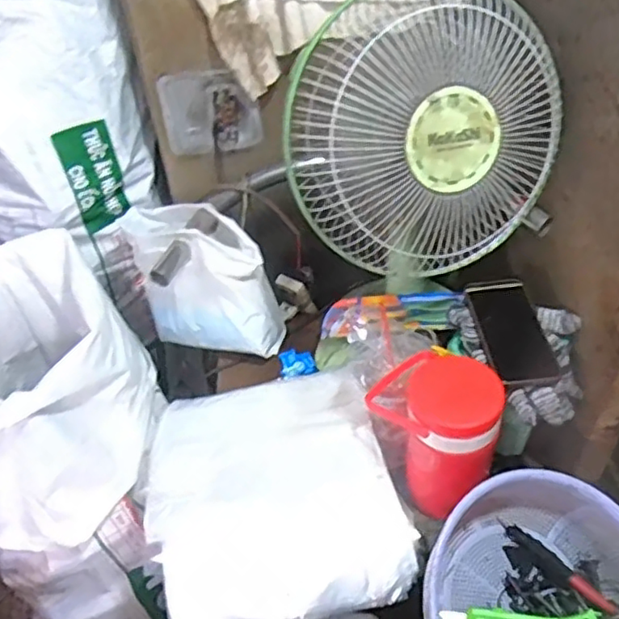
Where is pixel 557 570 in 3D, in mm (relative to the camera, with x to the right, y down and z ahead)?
(278, 292, 715)

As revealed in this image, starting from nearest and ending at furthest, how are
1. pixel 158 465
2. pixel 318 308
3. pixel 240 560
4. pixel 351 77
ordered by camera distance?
pixel 351 77 < pixel 240 560 < pixel 158 465 < pixel 318 308

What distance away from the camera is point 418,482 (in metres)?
0.84

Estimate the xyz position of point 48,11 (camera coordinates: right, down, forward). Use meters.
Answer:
(-0.357, -0.406, 0.870)

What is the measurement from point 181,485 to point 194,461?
0.116 feet

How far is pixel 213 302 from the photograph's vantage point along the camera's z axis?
93.6 cm

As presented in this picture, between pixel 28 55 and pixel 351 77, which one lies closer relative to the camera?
pixel 351 77

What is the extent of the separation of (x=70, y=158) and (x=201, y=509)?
0.58 m

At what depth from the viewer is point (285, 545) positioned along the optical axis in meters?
0.76

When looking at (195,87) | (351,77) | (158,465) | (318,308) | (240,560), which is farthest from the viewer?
(318,308)

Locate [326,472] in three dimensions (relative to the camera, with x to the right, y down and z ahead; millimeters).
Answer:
(22, 204, 801)

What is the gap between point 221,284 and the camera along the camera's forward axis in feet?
2.98

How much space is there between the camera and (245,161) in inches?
43.08

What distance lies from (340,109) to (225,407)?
0.45 meters

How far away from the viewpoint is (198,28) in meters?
0.94

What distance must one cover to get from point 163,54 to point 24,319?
47.9cm

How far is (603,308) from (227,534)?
0.51m

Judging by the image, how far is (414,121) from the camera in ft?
2.25

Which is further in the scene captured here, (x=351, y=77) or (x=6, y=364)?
(x=6, y=364)

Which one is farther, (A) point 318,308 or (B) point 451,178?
(A) point 318,308

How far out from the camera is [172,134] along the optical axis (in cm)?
104.8

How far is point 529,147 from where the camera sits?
2.532ft

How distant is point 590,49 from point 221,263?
20.55 inches
